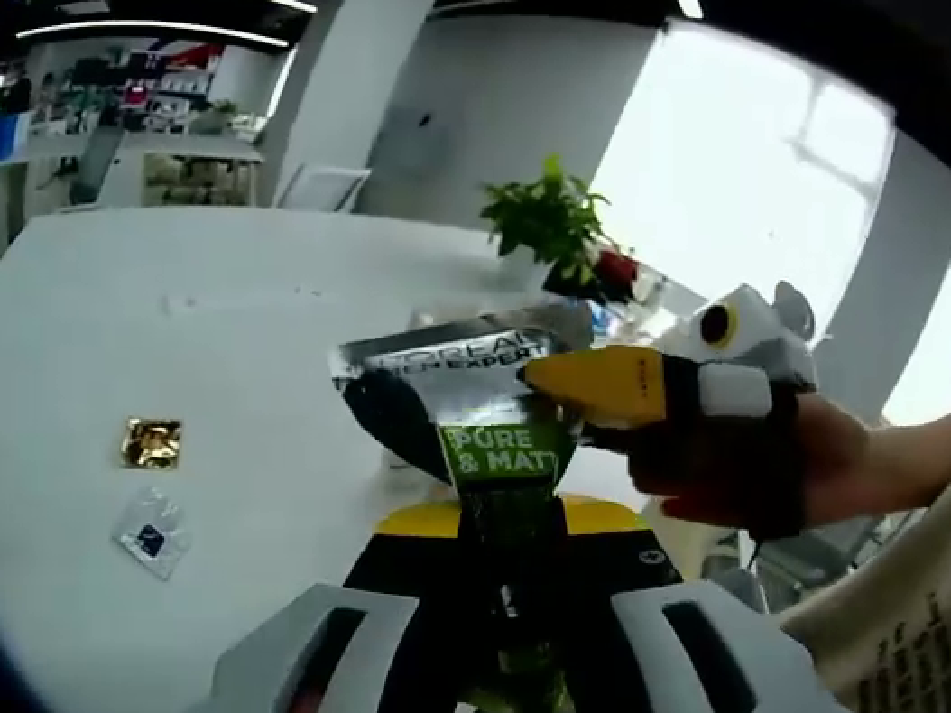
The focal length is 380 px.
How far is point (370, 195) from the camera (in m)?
3.262
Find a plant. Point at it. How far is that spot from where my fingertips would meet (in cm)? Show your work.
Where the fingertips would meet: pixel (492, 482), depth ≈ 12.4 cm
Plant: pixel (547, 215), depth ≈ 97.0 cm
Ahead = object depth − fingertip depth = 97.0 − 12.4 = 84.6 cm
Right of the fingertips ≈ 12.8 cm
Down from the fingertips ≈ -36.3 cm
Total distance = √(ahead² + right² + down²) = √(84.6² + 12.8² + (-36.3)²) = 92.9 cm
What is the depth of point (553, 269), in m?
1.137
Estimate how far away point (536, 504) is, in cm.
9.8
